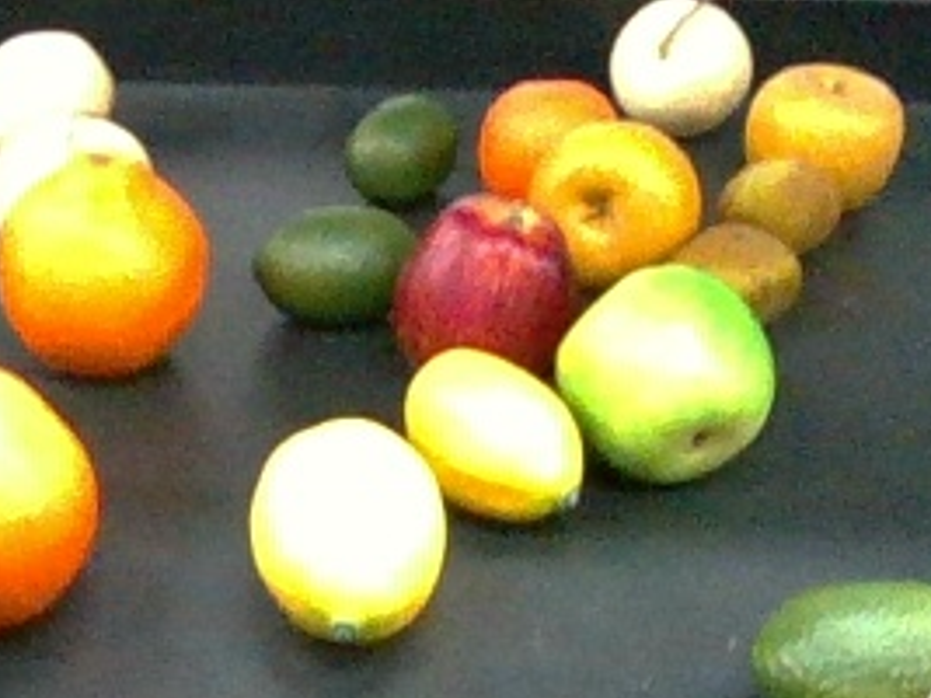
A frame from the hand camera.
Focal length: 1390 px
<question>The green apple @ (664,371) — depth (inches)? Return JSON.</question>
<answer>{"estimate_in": 21.9}</answer>
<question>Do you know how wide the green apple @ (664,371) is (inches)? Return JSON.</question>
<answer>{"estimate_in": 3.3}</answer>
